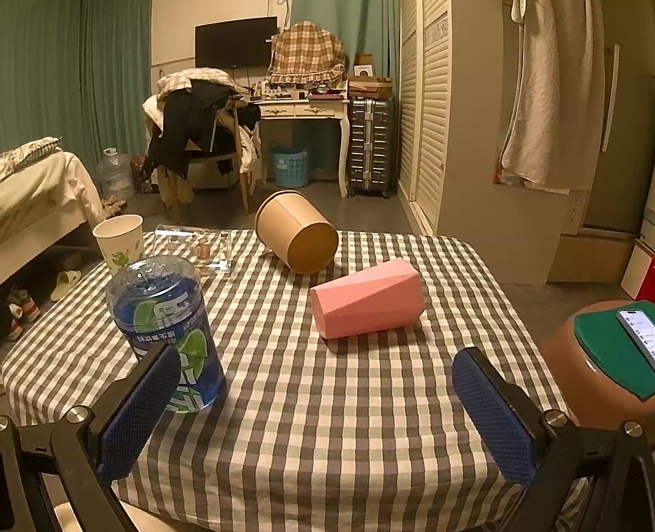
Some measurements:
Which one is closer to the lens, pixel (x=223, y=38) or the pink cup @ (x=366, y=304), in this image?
pink cup @ (x=366, y=304)
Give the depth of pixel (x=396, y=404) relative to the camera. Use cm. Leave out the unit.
23.6
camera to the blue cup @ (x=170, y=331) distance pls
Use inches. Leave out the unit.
7.4
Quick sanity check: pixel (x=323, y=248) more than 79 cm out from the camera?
No
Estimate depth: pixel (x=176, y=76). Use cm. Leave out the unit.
133.3
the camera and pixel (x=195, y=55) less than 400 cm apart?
Yes
